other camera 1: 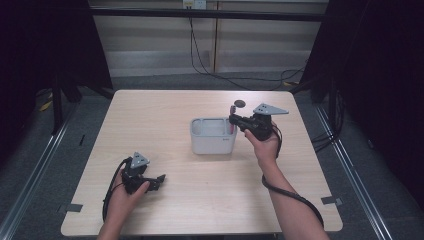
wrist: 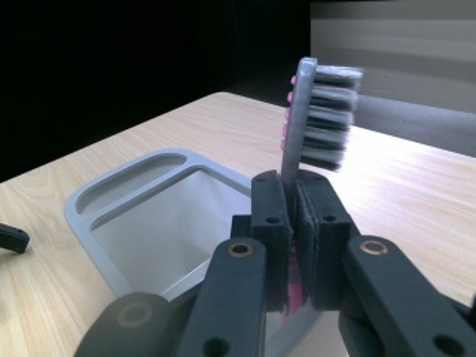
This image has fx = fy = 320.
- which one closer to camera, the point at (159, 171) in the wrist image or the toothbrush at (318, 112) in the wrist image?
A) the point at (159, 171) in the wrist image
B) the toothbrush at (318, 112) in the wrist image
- B
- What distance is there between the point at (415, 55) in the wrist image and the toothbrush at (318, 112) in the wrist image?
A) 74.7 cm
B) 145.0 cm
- B
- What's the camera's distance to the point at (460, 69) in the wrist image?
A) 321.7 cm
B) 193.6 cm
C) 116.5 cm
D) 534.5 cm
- C
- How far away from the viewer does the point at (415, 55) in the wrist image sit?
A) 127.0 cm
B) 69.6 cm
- A
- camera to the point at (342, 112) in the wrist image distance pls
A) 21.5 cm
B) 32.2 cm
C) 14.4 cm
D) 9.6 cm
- D
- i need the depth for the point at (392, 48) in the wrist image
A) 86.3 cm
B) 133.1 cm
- B
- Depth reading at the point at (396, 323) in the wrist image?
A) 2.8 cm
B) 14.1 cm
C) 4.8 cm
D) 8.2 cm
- C
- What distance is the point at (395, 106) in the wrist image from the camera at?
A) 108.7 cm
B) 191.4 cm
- B
